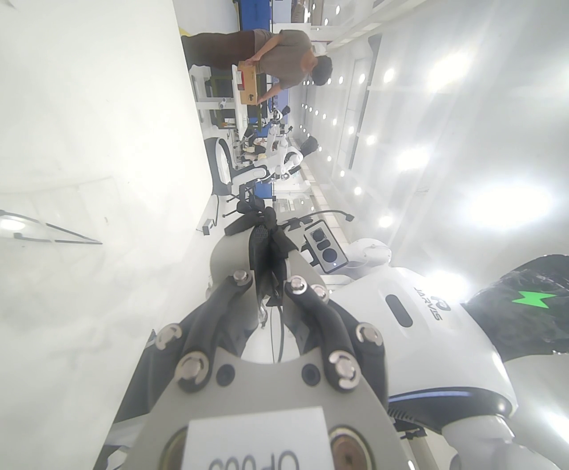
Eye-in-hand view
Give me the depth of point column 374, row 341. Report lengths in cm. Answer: About 7.1 centimeters.
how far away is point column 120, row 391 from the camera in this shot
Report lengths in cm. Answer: About 28.0 centimeters.
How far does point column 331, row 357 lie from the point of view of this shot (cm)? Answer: About 6.2 centimeters.
